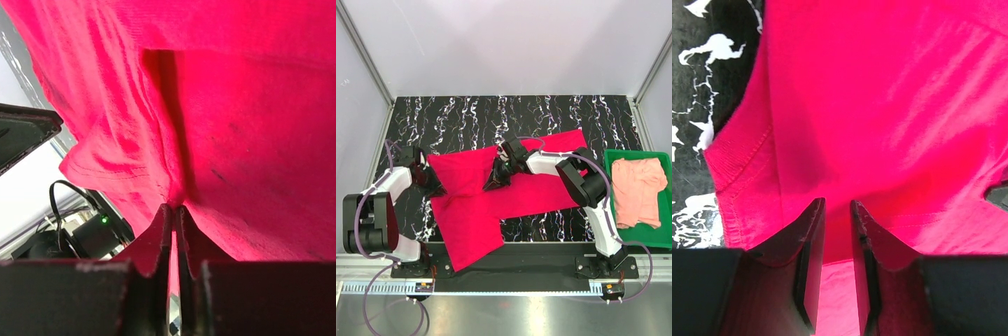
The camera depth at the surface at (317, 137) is 6.5 cm.
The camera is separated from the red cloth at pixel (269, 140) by 7.8 cm.
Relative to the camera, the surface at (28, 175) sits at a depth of 68.9 cm.
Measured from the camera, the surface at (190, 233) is 9.9 cm away.
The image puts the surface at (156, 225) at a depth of 10.8 cm.
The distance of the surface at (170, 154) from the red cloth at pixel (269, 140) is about 5.0 cm.
